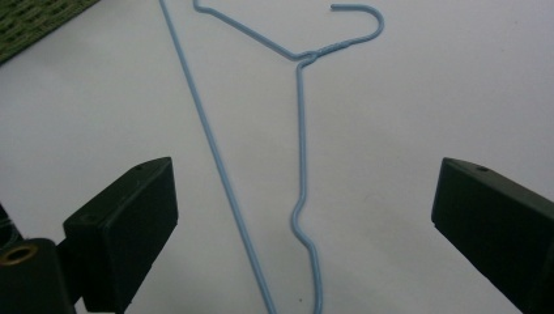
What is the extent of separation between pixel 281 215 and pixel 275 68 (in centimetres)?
14.1

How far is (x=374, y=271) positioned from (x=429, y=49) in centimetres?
20.2

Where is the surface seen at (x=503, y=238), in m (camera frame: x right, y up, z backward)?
(0.057, -0.020, -0.070)

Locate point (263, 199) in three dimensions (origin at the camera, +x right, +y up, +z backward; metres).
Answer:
(-0.010, -0.032, -0.213)

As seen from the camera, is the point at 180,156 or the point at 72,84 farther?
the point at 72,84

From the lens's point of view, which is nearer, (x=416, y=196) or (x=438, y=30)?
(x=416, y=196)

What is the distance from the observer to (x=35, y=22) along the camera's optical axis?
1.047ft

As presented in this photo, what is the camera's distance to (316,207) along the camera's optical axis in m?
0.21

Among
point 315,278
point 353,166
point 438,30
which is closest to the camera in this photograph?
point 315,278

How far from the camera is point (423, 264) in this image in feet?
0.59

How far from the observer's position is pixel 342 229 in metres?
0.20

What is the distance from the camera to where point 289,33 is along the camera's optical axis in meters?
0.29

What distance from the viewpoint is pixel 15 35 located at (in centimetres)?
31.3

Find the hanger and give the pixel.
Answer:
[301,131]

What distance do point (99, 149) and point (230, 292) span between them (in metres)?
0.17

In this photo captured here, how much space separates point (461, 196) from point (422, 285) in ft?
0.40

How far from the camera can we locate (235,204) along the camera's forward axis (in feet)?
0.70

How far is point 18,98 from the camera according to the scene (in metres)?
0.29
